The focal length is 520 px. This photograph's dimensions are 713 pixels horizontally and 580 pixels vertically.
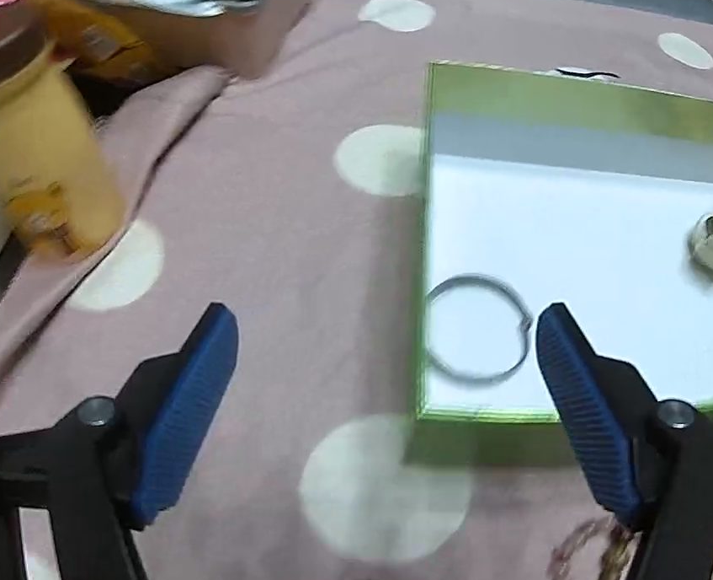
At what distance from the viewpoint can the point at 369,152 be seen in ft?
1.087

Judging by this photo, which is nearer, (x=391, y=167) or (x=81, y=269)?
(x=81, y=269)

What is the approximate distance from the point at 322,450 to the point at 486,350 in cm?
9.2

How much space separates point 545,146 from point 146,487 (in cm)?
30.7

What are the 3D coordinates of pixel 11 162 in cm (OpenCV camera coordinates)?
(-17.4, -5.3, 21.1)

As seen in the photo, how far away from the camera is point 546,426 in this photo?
0.162m

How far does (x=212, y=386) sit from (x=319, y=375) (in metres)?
0.141

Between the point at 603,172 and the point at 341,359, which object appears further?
the point at 603,172

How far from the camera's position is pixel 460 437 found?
177 mm

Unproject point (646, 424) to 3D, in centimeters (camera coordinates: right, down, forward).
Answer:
(4.8, 2.5, 7.6)

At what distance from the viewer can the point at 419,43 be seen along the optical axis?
41.1cm

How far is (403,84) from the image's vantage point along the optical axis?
1.229 ft

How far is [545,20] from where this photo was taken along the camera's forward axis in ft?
1.456

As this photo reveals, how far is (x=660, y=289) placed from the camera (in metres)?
0.269

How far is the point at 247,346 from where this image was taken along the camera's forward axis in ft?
0.831

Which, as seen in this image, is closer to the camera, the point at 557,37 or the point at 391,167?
the point at 391,167

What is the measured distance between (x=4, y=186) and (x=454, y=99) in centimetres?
26.1

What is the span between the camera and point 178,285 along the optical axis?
27.1 centimetres

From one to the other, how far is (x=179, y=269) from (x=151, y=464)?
216 millimetres

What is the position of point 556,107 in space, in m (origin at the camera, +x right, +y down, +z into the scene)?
(0.121, -0.107, 0.282)

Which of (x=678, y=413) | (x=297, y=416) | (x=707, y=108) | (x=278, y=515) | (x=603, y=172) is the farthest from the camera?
(x=603, y=172)

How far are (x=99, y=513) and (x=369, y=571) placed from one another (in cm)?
16.6

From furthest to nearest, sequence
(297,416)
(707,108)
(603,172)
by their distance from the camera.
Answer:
(603,172) > (707,108) > (297,416)
